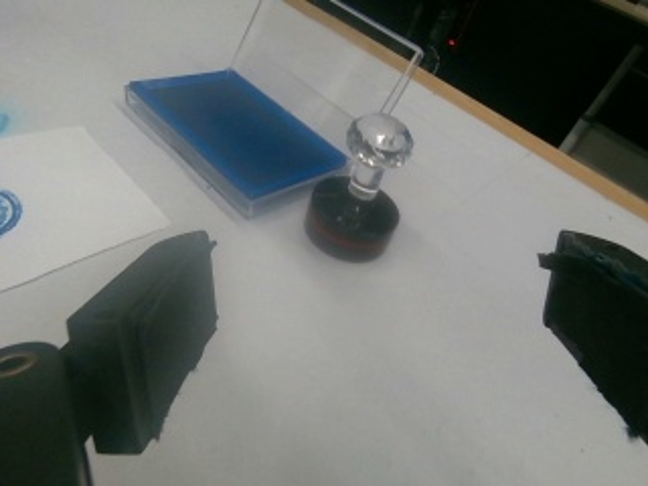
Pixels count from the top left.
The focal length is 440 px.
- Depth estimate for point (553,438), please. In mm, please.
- 200 millimetres
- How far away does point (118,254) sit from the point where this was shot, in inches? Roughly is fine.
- 8 inches
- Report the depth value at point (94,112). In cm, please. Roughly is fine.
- 29 centimetres
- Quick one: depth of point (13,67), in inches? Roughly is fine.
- 12 inches
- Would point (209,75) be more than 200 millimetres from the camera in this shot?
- Yes
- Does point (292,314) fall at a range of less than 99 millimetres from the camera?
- No
